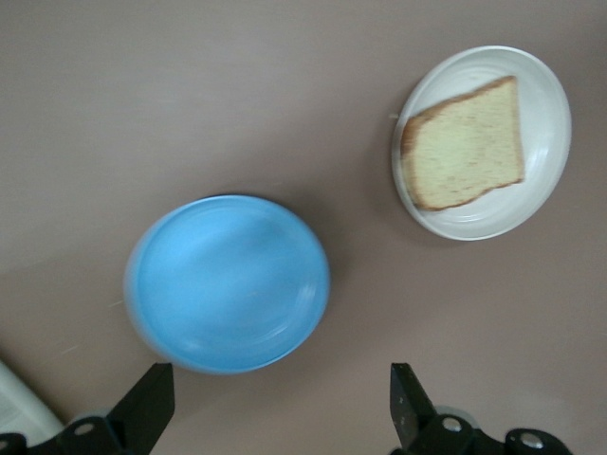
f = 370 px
Question: From where the fingers are now, what move reaches the bread slice? Give all three directions. In cm, please.
Answer: Shift 17.0 cm right, 13.1 cm up and 22.8 cm forward.

Question: how far do the fingers have to go forward to get to the blue plate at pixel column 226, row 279
In cm, please.
Answer: 23.3 cm ahead.

Question: Follow the gripper's pointing line: does it get within 4.1 cm of the blue plate? True or false?
Answer: false

